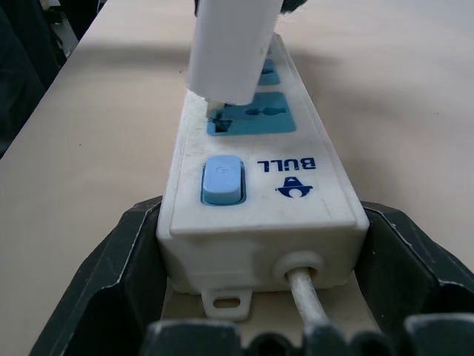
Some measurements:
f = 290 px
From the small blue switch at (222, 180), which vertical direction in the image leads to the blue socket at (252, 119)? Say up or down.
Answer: up
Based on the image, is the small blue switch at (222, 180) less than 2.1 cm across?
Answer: yes
